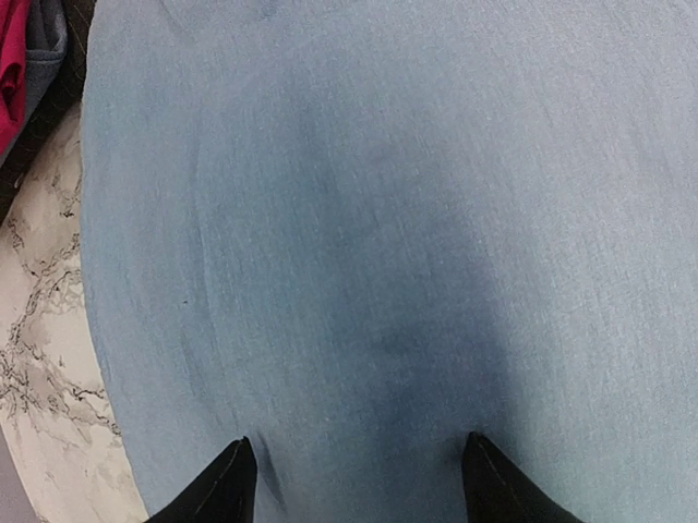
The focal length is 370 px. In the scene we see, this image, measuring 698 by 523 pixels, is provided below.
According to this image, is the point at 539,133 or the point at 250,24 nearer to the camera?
the point at 539,133

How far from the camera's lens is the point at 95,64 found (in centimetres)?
14.5

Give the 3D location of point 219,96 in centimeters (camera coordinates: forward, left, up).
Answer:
(12.2, 5.1, 6.5)

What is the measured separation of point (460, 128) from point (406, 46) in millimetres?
34

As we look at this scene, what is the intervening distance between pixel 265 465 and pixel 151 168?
12.4 centimetres

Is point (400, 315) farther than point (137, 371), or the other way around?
point (137, 371)

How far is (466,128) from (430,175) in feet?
0.059

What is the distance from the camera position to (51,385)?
0.157 metres

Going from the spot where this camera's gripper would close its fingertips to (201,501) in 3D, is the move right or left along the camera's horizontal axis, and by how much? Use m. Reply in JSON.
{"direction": "left", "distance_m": 0.033}

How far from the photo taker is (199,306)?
12.2 centimetres

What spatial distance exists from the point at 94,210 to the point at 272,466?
0.454 ft

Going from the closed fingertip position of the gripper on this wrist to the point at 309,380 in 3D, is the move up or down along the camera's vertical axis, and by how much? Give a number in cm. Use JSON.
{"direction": "up", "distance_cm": 1.8}

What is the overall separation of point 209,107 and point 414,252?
0.309 feet

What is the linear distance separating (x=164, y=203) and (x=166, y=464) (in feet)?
0.361

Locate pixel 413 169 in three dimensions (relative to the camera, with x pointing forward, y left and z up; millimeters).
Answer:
(102, -17, 28)

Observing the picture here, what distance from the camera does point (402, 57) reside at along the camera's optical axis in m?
0.102

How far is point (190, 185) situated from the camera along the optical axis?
12.5 cm

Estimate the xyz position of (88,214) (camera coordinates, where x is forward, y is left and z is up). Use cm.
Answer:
(14.4, 12.8, 2.6)

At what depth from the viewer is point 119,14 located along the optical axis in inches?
5.37

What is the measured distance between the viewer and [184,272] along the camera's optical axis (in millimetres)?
124

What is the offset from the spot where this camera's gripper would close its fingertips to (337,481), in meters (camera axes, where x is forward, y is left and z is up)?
(0.014, 0.007, -0.017)

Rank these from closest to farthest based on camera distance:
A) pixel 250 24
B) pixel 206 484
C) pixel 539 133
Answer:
pixel 206 484 < pixel 539 133 < pixel 250 24

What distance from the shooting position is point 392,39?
0.103 meters

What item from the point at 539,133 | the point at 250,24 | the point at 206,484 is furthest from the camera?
the point at 250,24

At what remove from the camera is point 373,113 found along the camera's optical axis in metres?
0.105

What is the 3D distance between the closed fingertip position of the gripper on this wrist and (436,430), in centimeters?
2.4

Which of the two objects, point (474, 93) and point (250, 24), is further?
point (250, 24)
